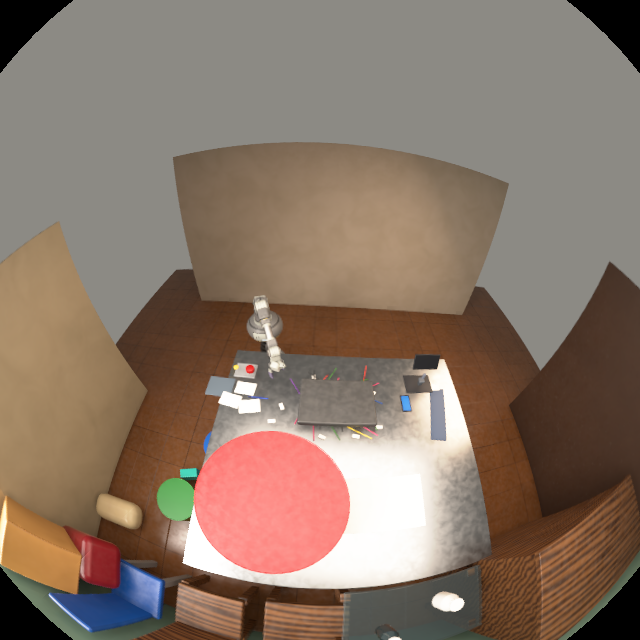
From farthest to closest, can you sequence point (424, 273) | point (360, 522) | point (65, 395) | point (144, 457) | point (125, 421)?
point (424, 273)
point (125, 421)
point (144, 457)
point (65, 395)
point (360, 522)

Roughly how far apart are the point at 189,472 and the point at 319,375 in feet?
5.07

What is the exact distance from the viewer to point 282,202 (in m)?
2.81

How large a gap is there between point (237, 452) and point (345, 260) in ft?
9.12

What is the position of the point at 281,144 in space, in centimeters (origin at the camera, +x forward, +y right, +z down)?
(231.4, -45.1, -205.5)

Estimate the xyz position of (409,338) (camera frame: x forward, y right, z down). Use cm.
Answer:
(336.5, 129.8, 26.8)

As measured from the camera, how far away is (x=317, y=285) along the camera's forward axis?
3.61 meters

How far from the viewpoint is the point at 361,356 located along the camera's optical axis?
10.112ft

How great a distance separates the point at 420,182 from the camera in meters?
2.52

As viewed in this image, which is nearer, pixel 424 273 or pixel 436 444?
pixel 436 444

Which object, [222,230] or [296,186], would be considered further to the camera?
[222,230]

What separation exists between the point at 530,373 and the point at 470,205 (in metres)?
2.76

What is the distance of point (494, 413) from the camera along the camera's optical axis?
2361 mm

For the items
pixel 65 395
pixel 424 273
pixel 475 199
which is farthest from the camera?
pixel 424 273

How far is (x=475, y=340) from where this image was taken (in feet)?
11.05

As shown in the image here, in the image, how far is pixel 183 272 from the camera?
460.4cm

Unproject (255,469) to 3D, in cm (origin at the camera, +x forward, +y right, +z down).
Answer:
(113.1, -35.4, 82.0)

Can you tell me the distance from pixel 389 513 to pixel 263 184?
3429mm

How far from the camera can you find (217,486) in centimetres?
102.3

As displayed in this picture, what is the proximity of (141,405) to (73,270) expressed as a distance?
1758 mm

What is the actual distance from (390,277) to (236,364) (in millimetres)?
2518

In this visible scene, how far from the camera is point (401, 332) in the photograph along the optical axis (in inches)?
136.08
